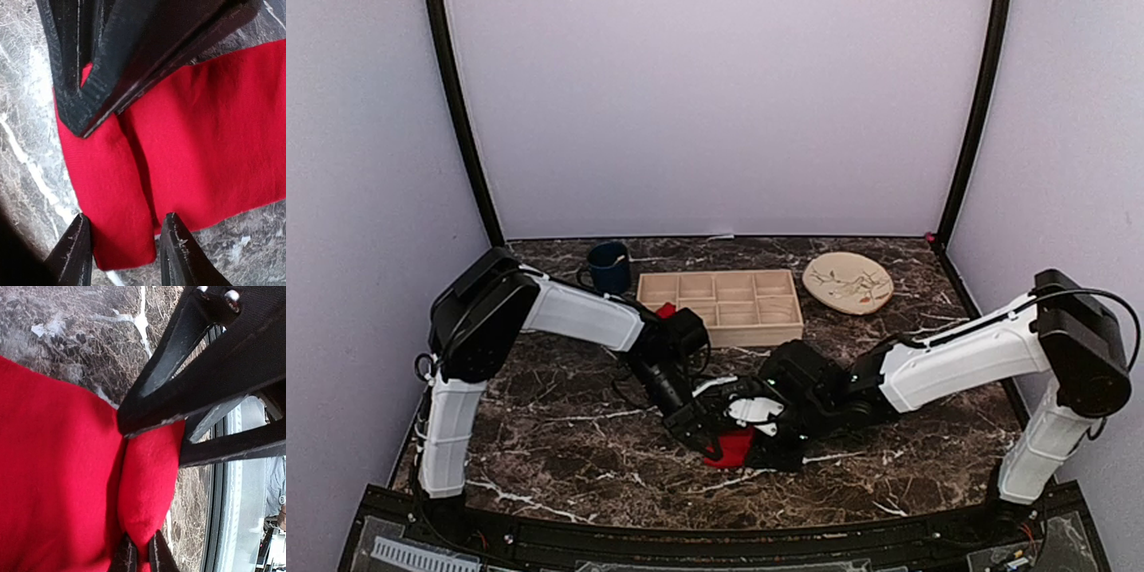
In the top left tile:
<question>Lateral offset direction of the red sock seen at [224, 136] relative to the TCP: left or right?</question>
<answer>right</answer>
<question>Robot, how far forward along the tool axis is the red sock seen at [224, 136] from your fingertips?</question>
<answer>3.1 centimetres</answer>
